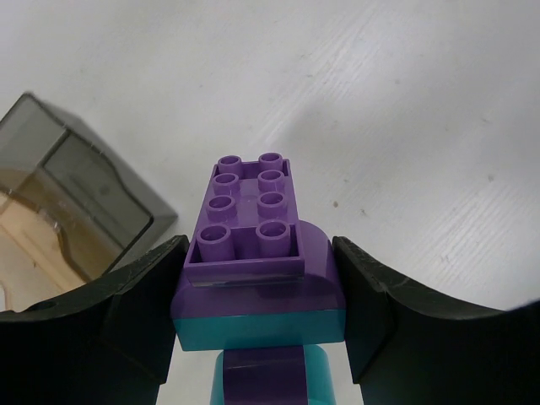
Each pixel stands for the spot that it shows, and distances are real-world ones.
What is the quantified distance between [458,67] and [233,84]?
0.699 ft

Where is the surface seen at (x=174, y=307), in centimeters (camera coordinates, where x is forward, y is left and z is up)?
(10.9, 3.3, -3.3)

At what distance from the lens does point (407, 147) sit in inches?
12.19

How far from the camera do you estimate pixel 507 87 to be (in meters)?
0.30

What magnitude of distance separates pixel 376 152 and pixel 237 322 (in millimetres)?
250

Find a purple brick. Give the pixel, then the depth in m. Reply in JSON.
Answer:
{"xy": [253, 214], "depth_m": 0.103}

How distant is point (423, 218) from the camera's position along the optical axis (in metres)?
0.31

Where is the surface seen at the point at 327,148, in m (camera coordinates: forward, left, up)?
(0.317, -0.053, 0.056)

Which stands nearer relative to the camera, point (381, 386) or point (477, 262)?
point (381, 386)

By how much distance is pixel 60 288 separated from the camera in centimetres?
34.3

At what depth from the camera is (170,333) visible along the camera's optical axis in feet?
0.40

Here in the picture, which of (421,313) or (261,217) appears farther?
(261,217)

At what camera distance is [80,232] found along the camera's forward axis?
1.036 ft

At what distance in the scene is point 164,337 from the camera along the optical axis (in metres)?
0.11

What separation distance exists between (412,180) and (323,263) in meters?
0.23

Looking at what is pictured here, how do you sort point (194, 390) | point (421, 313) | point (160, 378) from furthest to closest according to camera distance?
point (194, 390) > point (160, 378) > point (421, 313)

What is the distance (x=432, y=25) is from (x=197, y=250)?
328mm

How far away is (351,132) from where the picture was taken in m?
0.31
